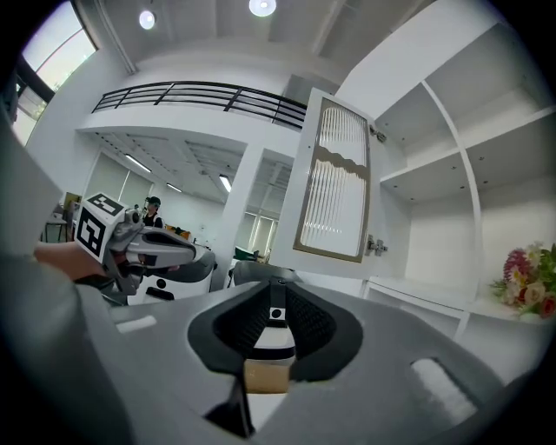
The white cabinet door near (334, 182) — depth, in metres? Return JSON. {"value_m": 0.338}
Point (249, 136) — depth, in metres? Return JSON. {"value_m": 1.484}
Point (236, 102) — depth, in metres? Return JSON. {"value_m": 1.684}
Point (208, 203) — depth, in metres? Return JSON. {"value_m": 5.520}
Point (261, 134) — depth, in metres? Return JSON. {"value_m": 1.507}
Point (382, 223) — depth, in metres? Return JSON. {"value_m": 0.352}
